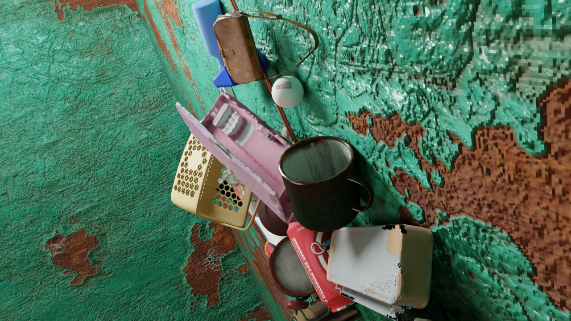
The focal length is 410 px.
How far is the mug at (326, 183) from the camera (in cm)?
46.3
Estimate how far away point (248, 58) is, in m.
0.47
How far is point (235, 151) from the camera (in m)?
0.53
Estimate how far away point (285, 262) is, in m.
0.87
